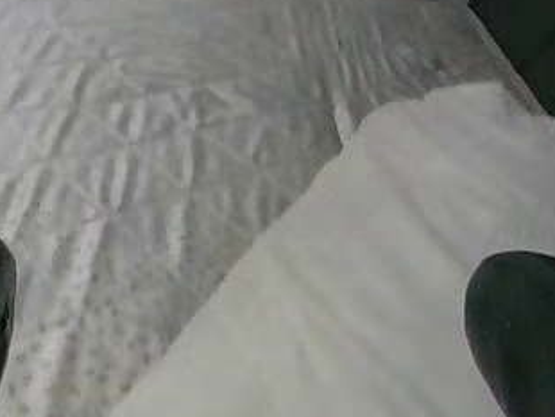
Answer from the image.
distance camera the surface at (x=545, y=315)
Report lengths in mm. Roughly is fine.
~90 mm.
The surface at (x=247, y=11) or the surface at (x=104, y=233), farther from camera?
The surface at (x=247, y=11).
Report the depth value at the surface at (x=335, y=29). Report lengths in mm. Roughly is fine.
~1194 mm.
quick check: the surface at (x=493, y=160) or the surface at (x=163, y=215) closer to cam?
The surface at (x=493, y=160).
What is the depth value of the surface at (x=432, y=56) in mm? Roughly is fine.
~1189 mm.
